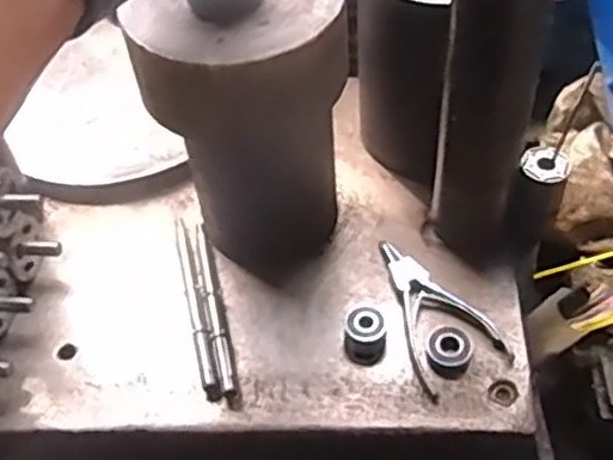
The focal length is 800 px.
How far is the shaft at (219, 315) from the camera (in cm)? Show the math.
Edge pixels: (199, 226), (232, 401)
Physical size parallel to the image plane ≈ 13.7 cm
Size in the image = √((232 - 199)² + (401 - 226)²) = 178 px
Distance from the camera = focal length × physical size / size in the image = 800 × 13.7 / 178 = 61.6 cm
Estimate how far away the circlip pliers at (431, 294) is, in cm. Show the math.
Edge pixels: (380, 241), (513, 362)
Physical size parallel to the image plane ≈ 13.6 cm
Size in the image = √((513 - 380)² + (362 - 241)²) = 180 px
Distance from the camera = focal length × physical size / size in the image = 800 × 13.6 / 180 = 60.4 cm
